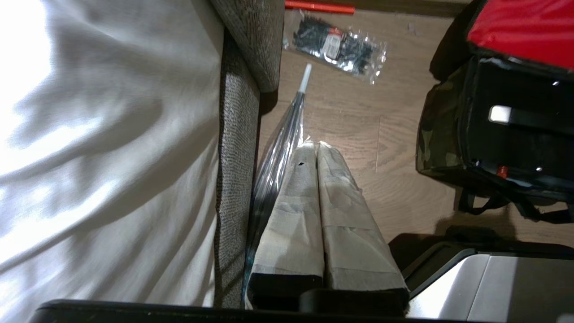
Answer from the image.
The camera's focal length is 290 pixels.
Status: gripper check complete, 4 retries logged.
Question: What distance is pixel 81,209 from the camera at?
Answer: approx. 12.8 cm

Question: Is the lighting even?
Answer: No, bright at upper left with dark shadows.

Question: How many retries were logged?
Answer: The status message says 4 retries were logged.

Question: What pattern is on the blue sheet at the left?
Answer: The sheet is white and looks plain.

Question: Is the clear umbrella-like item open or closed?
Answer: It is closed.

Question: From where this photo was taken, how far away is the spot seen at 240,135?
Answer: approx. 38.7 cm

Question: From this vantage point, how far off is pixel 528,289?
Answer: approx. 37.4 cm

